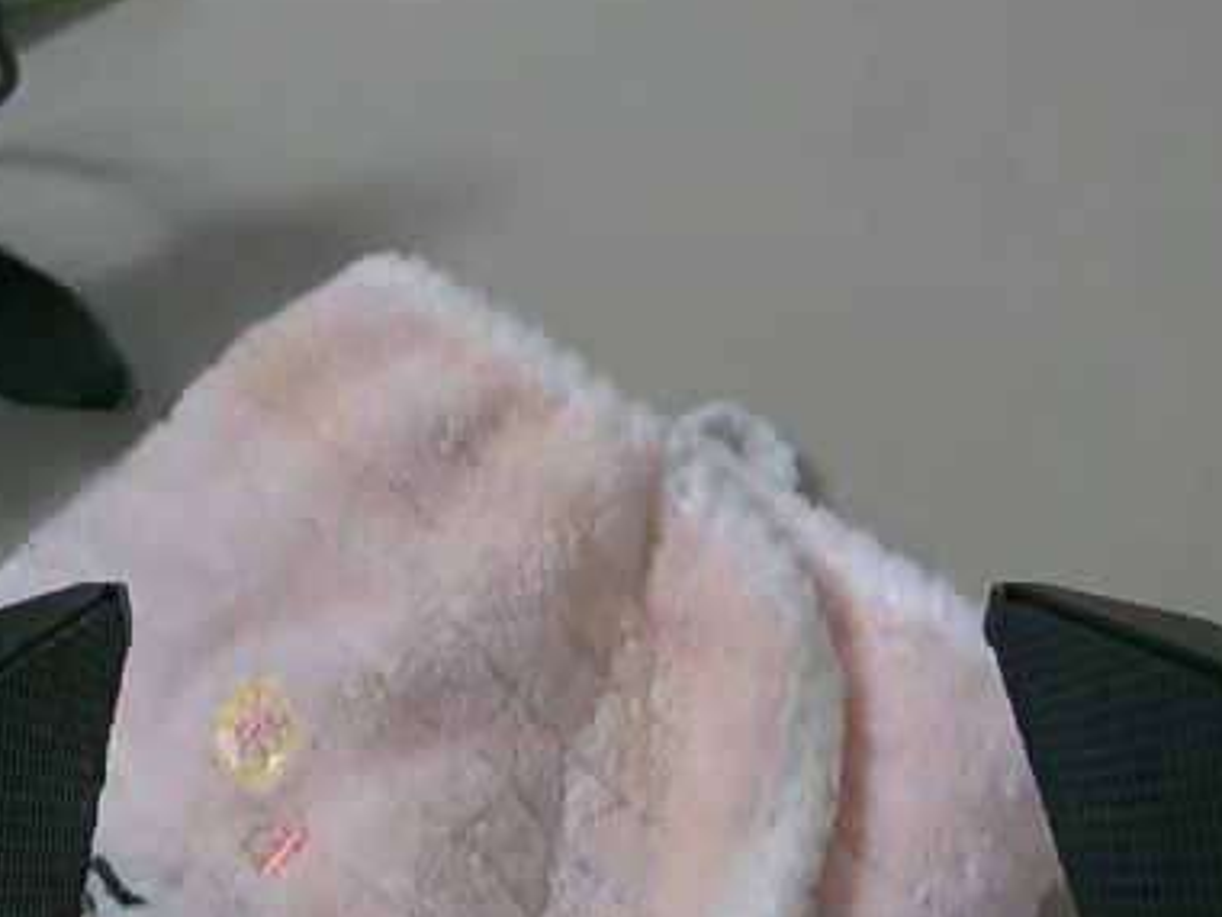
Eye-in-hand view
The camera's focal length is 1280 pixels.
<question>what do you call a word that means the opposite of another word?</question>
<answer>an antonym</answer>
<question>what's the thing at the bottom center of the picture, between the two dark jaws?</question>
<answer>a fuzzy pink cloth, like a towel</answer>
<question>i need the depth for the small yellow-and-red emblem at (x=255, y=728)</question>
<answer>19 centimetres.</answer>
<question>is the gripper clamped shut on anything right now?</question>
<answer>no, its jaws are wide open</answer>
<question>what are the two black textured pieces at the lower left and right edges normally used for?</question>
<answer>they're gripper jaws, used for grabbing and holding things.</answer>
